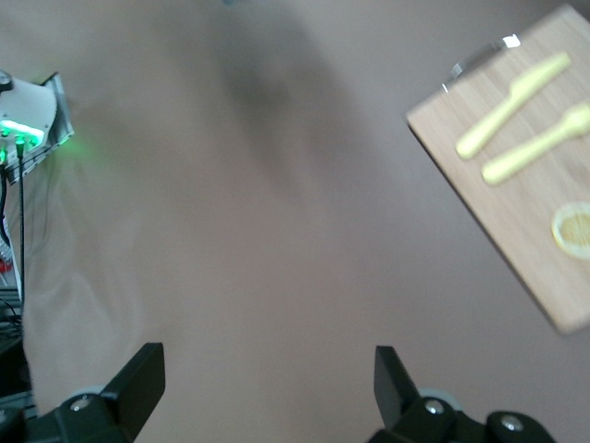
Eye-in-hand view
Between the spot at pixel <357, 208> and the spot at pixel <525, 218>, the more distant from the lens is the spot at pixel <357, 208>.
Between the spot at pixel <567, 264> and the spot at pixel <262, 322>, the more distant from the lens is the spot at pixel <262, 322>.
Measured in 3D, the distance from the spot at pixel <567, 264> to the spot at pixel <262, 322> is 41 cm.
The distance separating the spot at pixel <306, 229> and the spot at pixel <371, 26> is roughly 34 cm.
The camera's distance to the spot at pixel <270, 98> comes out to 62 cm.
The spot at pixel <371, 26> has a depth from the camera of 57 cm.
